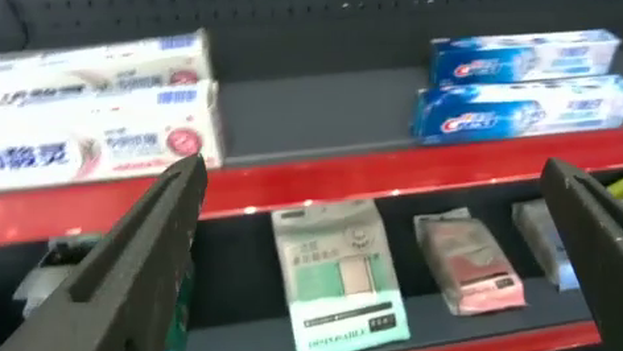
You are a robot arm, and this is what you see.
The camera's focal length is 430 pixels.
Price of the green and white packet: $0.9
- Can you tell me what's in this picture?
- A gripper's two dark fingers reach toward dark store shelves with red edges, holding toothpaste boxes on the upper shelf and small packaged items below.
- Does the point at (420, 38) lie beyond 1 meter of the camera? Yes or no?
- no
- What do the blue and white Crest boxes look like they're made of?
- Thin printed cardboard
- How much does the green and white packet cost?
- $0.9
